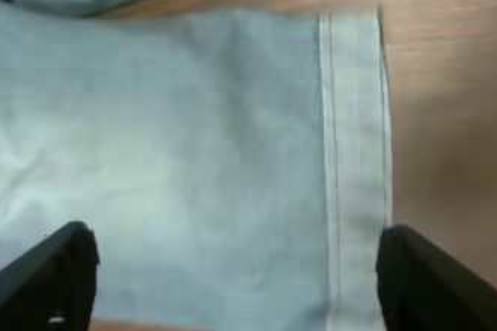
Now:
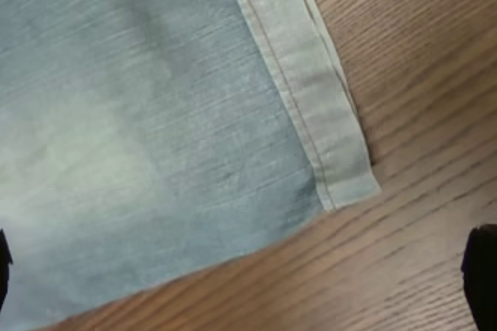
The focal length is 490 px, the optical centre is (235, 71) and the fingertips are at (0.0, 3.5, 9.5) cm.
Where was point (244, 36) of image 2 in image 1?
[316, 158]
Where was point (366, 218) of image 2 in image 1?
out of view
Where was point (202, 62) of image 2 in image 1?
[270, 163]
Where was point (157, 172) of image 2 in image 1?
[192, 235]
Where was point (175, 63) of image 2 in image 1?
[246, 155]
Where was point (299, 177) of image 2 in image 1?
[314, 300]
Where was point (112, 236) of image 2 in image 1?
[126, 263]
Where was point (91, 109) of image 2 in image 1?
[154, 153]
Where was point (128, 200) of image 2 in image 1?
[154, 242]
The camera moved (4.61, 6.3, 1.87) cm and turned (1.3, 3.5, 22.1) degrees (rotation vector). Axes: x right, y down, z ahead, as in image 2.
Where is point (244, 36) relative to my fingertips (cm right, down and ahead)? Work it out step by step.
In image 1: (316, 158)
Lens distortion: small
Without the rotation = (316, 158) rotated by (-1.3, -3.5, -22.1) degrees = (315, 137)
Parallax in y = 137 - 36 = 101 px
Pixels from centre = 137 - 71 = 66 px
Depth = (focal length · move down - pixels from centre · move ahead) / parallax = (490 · 6.3 - 66 · 1.87) / 101 = (3087 - 123.42) / 101 = 2963.58 / 101 = 29.3 cm
Right of the camera = (x - centre x) · depth / focal length = (244 - 235) · 29.3 / 490 = 0.5 cm
Down from the camera = (y - centre y) · depth / focal length = (36 - 71) · 29.3 / 490 = -2.1 cm
Offset = (right, down, depth) - fingertips = (0.5, -2.1, 29.3) - (0.0, 3.5, 9.5) = (0.5, -5.6, 19.8) cm
Between the fingers? no
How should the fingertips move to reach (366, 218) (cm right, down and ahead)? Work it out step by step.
In image 1: out of view, so can't triangulate
Depth ≈ 28.4 cm
Right of the camera = (x - centre x) · depth / focal length = (366 - 235) · 28.4 / 490 = 7.6 cm
Down from the camera = (y - centre y) · depth / focal length = (218 - 71) · 28.4 / 490 = 8.5 cm
Offset = (right, down, depth) - fingertips = (7.6, 8.5, 28.4) - (0.0, 3.5, 9.5) = (7.6, 5.0, 18.9) cm
Between the fingers? no
